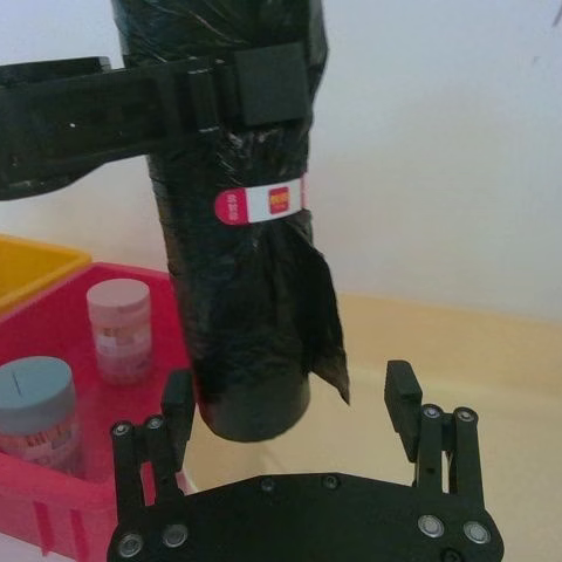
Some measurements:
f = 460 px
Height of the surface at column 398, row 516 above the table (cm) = 18.8
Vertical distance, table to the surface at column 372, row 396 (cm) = 0.0
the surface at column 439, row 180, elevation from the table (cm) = 17.2
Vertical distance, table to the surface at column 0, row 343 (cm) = 5.4
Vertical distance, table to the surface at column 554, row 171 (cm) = 19.1
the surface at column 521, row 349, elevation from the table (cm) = 4.6
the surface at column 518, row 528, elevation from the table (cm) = 0.0
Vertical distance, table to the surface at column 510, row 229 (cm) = 13.6
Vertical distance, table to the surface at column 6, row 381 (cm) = 8.7
